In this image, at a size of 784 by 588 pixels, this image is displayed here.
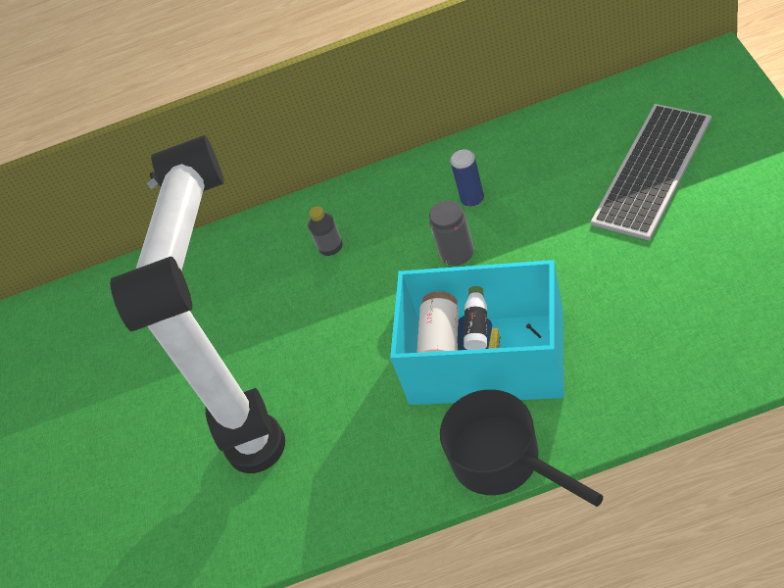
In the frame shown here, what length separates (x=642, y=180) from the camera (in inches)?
94.24

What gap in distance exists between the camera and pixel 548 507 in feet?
9.130

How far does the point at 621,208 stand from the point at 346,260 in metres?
0.597

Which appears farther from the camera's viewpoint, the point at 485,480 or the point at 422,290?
the point at 422,290

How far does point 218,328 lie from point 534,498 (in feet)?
3.026

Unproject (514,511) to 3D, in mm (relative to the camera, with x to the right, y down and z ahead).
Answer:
(303, 536, 2796)

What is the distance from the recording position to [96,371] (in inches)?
96.00

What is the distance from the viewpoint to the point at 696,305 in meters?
2.203

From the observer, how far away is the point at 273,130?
247.0 cm

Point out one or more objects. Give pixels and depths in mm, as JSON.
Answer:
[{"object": "jar", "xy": [451, 232], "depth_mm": 2299}, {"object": "can", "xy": [466, 177], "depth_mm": 2399}]

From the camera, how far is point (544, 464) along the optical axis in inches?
77.21

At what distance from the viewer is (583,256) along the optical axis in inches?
91.83

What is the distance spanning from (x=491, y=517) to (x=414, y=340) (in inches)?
29.21

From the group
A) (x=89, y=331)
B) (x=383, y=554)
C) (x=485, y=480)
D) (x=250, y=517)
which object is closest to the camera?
(x=485, y=480)

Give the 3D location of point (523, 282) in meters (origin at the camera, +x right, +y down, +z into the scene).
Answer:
(0.254, -0.022, 2.181)

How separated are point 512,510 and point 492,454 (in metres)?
0.741

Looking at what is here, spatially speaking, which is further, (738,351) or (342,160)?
(342,160)

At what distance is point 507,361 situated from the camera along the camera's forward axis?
2.058 metres
